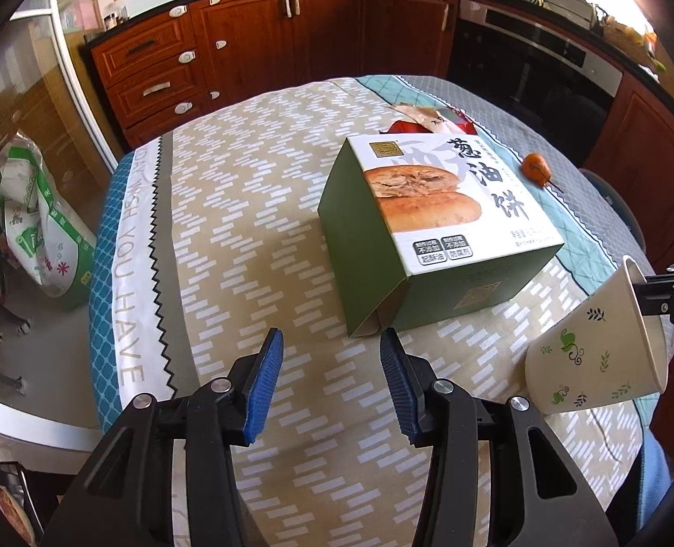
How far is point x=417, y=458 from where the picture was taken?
10.8 centimetres

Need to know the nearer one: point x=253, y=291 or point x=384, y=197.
point x=384, y=197

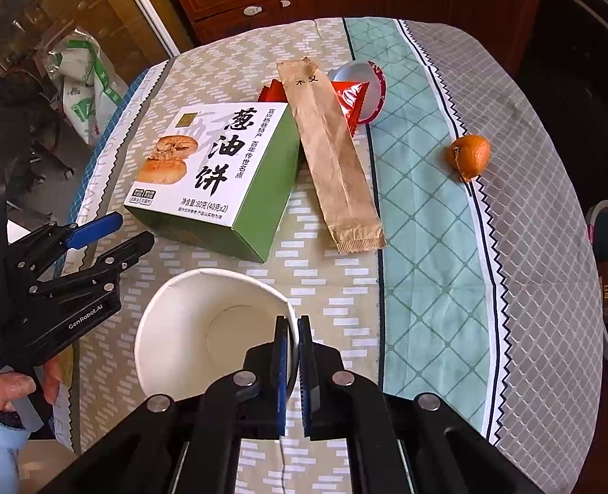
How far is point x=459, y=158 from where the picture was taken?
18.7 centimetres

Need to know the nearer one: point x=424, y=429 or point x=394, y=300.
point x=424, y=429

